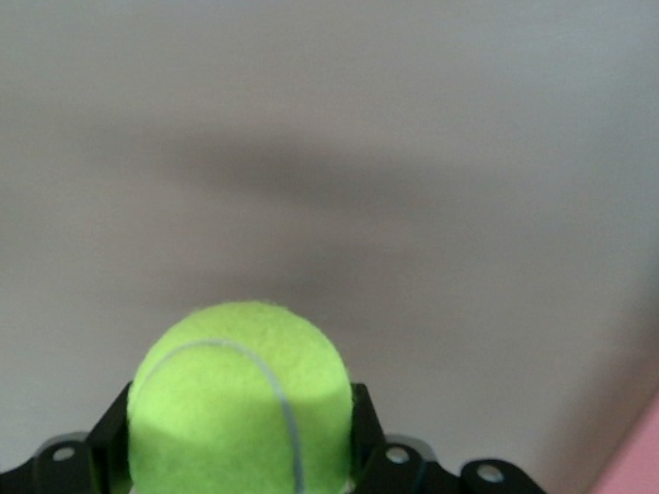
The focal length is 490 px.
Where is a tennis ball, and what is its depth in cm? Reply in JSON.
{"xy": [241, 399], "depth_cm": 11.2}
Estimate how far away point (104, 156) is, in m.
0.29
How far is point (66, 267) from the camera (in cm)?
31.6
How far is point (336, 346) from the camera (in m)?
0.38
